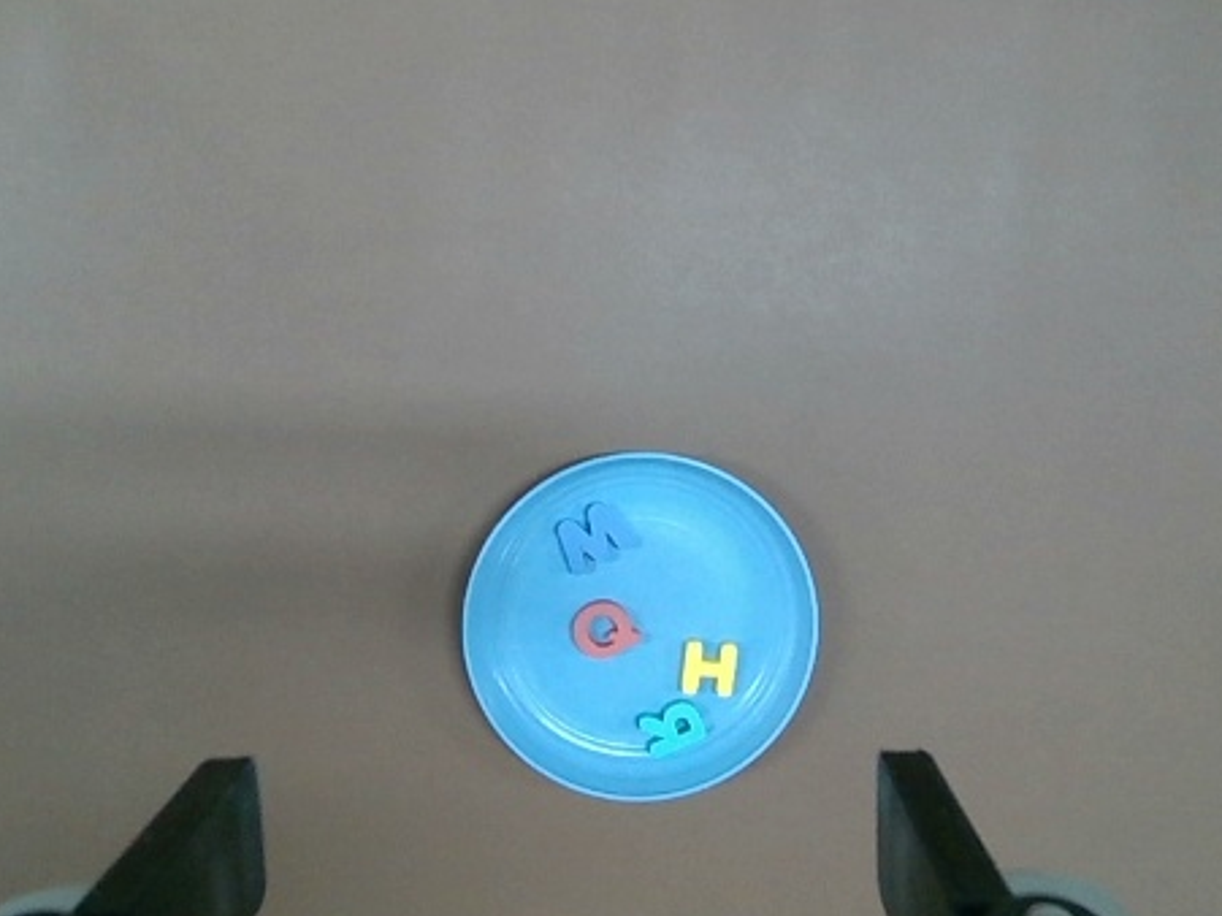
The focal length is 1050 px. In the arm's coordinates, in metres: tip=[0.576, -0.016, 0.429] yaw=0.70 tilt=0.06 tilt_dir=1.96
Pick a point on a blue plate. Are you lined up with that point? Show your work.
Blue plate: at (643, 613)
Going straight down, the gripper lands at: (600, 445)
Offset right in the picture ≈ 0.022 m
Offset up in the picture ≈ -0.096 m
Picture right, in the arm's axes = (cos(yaw), sin(yaw)) = (cos(0.70), sin(0.70)) = (0.765, 0.644)
Picture up, in the arm's axes = (-sin(yaw), cos(yaw)) = (-0.644, 0.765)
Move = offset right × picture right + offset up × picture up = 0.022 × (0.765, 0.644) + (-0.096) × (-0.644, 0.765) = (0.079, -0.059) m
New position = tip + move = (0.576, -0.016) + (0.079, -0.059) = (0.655, -0.075) m
Distance to move = √(0.079² + (-0.059)²) = 0.099 m
Lined up (within 0.02 m)? 0.099 ≥ 0.02, so no
